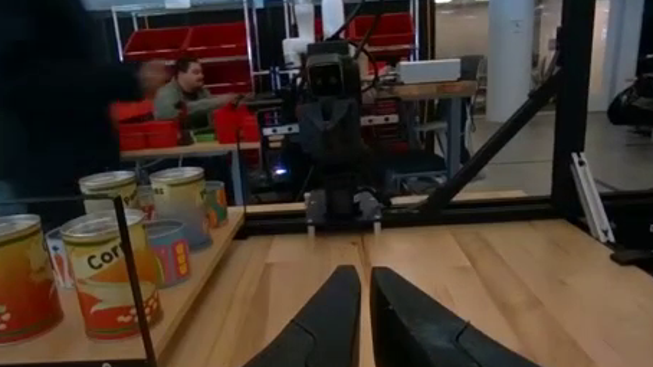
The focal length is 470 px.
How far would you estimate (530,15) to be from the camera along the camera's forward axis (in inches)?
204.54

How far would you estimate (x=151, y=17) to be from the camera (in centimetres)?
496.2

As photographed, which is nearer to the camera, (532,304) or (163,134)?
(532,304)

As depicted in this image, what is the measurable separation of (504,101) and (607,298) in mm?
5279

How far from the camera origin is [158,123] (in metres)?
2.622

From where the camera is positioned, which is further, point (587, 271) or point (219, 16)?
point (219, 16)

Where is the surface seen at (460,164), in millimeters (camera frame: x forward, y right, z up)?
(2770, 798, 108)

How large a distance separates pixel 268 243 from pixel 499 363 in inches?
27.25

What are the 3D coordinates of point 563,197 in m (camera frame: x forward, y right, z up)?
(0.759, 0.389, -0.024)

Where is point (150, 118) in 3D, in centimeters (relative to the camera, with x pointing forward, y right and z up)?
(266.9, -99.9, 36.4)

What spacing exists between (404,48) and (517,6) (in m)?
1.379

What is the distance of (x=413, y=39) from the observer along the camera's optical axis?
5004 millimetres

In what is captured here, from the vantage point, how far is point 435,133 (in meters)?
3.012

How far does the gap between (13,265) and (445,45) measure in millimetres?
5326

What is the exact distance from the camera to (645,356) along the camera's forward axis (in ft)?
1.307

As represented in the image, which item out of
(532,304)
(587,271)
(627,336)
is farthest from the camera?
(587,271)

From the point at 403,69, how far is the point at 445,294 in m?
2.082

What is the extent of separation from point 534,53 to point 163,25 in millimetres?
4058

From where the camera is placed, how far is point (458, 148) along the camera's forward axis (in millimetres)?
2712

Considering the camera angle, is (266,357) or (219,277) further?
(219,277)

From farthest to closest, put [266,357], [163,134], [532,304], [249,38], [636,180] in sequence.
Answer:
[249,38], [636,180], [163,134], [532,304], [266,357]

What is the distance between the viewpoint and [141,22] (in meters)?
4.972

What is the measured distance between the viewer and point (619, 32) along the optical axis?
16.279ft
